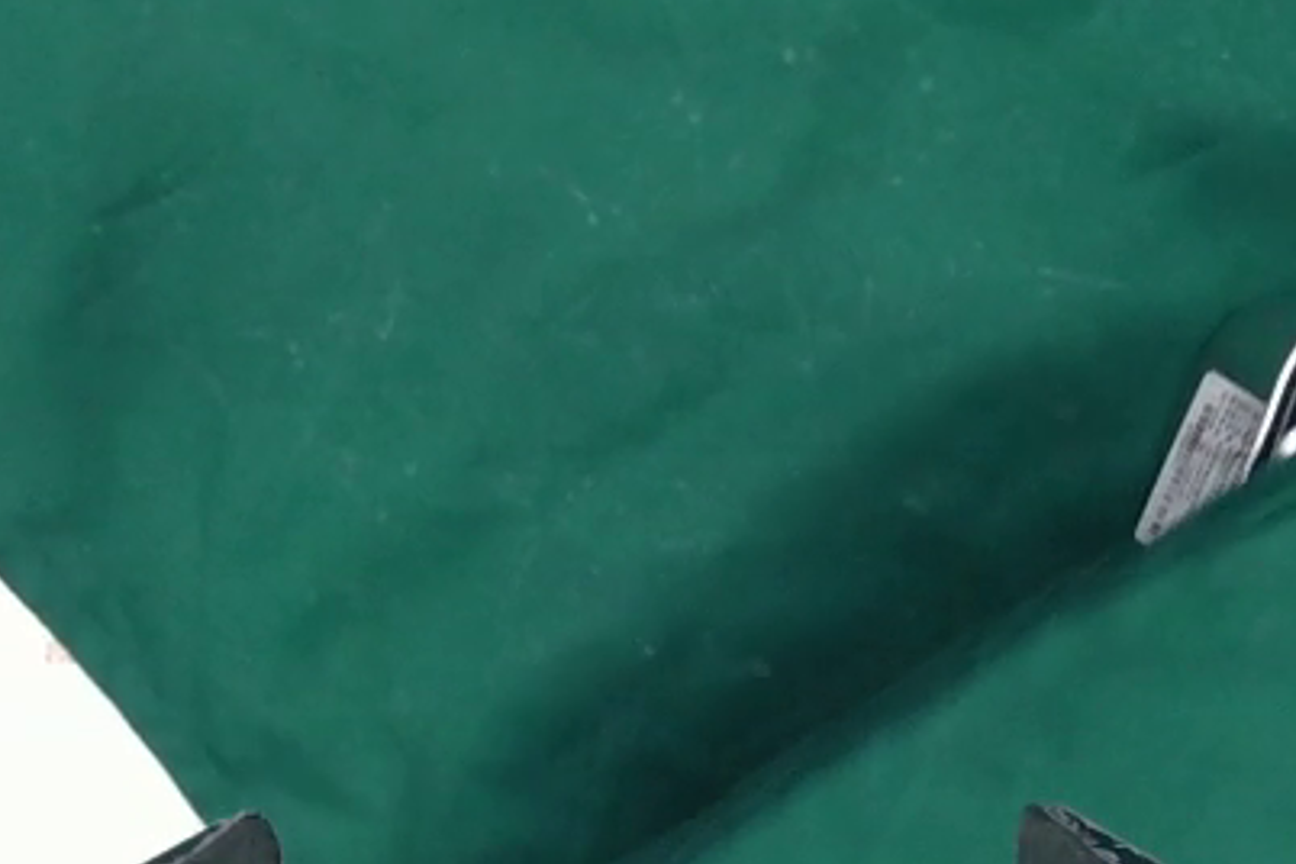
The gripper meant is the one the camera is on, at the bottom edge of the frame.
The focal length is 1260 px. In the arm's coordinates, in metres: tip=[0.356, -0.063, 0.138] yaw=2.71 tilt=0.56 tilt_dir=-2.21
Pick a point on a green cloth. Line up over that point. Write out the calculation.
Green cloth: at (556, 330)
Going straight down, the gripper lands at: (595, 571)
Gap right in the image ≈ -0.007 m
Gap up in the image ≈ 0.049 m
Image right, in the arm's axes = (cos(yaw), sin(yaw)) = (cos(2.71), sin(2.71)) = (-0.908, 0.418)
Image up, in the arm's axes = (-sin(yaw), cos(yaw)) = (-0.418, -0.908)
Move = gap right · image right + gap up · image up = -0.007 · (-0.908, 0.418) + 0.049 · (-0.418, -0.908) = (-0.014, -0.047) m
Goal = tip + move = (0.356, -0.063) + (-0.014, -0.047) = (0.342, -0.110) m
Distance to move = √((-0.014)² + (-0.047)²) = 0.049 m
Lined up to begin with (within 0.02 m)? 0.049 ≥ 0.02, so no
